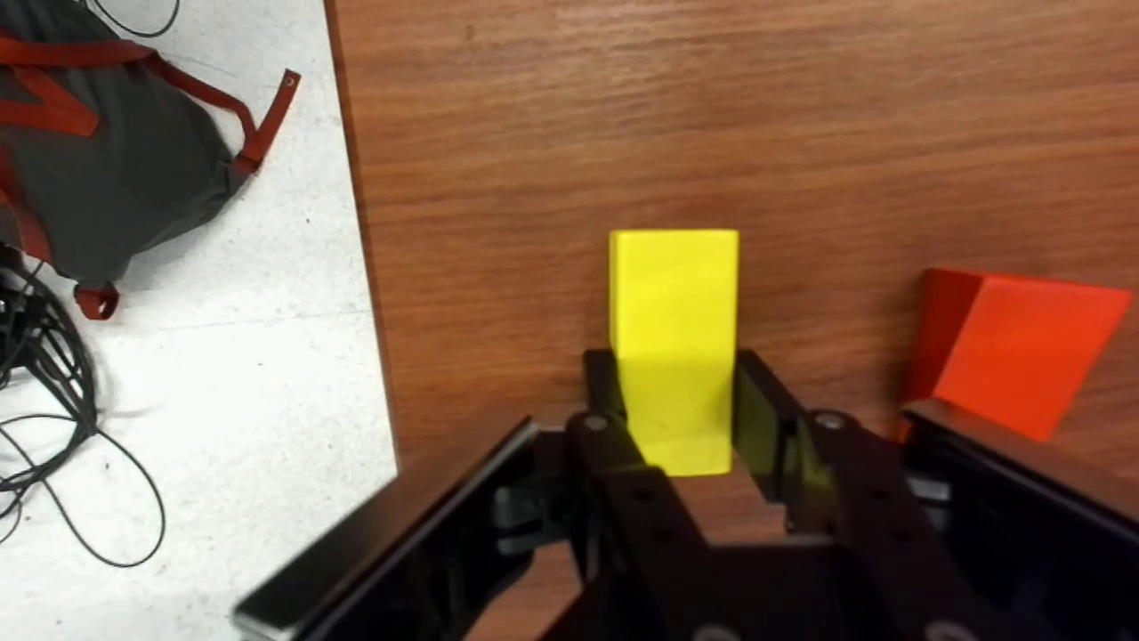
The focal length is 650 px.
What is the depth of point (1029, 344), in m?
0.14
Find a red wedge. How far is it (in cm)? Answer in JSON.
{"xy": [1022, 348], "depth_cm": 14.0}
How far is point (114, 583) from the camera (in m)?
1.07
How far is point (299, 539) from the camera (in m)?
1.01
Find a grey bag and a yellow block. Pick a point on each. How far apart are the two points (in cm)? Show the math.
Grey bag: pixel (143, 160), depth ≈ 80.0 cm
Yellow block: pixel (675, 326), depth ≈ 15.9 cm
Difference across the image ≈ 58.3 cm
Depth difference = 80.0 - 15.9 = 64.1 cm
Distance = √(difference across the image² + depth difference²) = √(58.3² + 64.1²) = 86.6 cm
